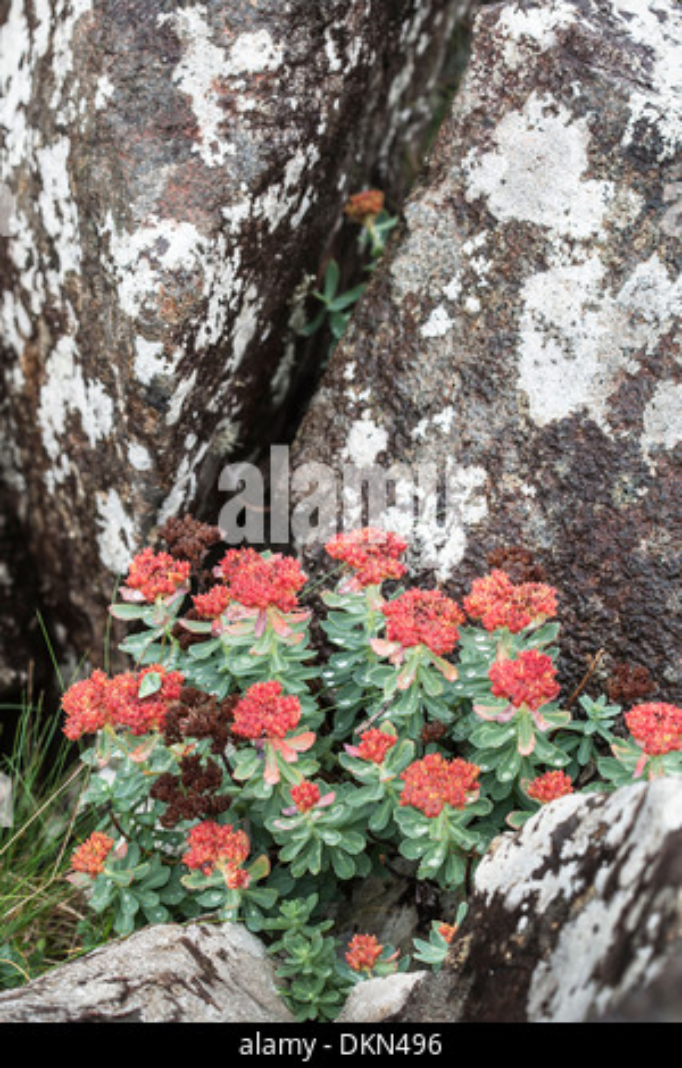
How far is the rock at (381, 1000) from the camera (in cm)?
206.6
